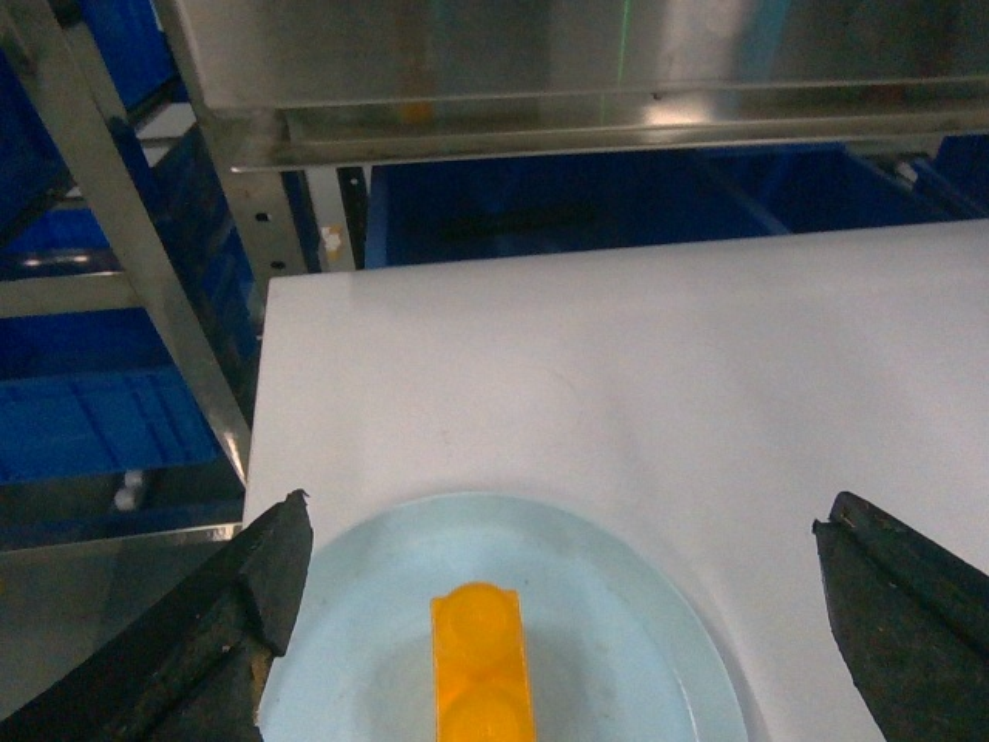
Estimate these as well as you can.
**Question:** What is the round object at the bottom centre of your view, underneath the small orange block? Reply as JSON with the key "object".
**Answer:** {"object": "plate"}

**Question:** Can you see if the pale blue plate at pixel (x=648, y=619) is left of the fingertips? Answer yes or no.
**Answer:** No.

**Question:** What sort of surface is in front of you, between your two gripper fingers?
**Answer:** It is a smooth white tabletop.

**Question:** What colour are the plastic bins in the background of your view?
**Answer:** The plastic bins are blue.

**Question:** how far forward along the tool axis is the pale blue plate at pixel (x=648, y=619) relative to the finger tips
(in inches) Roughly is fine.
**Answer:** About 4 inches.

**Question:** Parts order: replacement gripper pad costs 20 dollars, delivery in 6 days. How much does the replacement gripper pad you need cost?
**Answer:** 20 dollars

